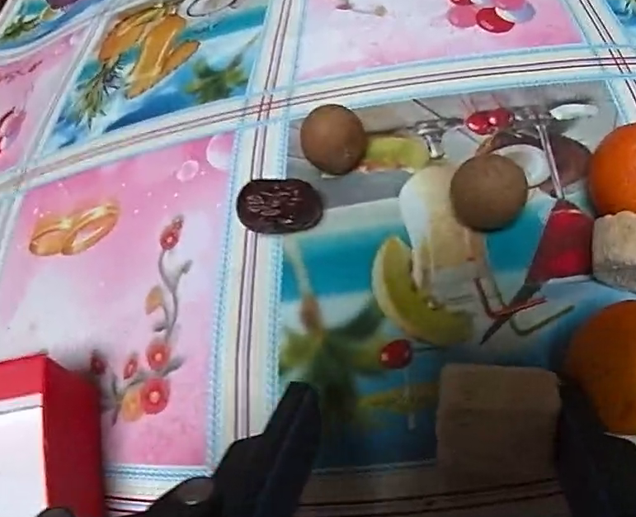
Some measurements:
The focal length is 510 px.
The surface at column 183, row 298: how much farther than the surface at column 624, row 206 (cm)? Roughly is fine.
5 centimetres
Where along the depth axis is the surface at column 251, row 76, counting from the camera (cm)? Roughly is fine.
22 centimetres
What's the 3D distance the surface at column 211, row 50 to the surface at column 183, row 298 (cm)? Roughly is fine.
14 centimetres
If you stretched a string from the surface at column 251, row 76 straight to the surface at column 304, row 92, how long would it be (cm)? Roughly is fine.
3 centimetres
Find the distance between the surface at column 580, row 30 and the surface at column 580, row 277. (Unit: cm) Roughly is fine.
12 centimetres
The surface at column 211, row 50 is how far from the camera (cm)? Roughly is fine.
24 centimetres
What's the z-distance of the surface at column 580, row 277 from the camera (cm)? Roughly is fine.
13 centimetres
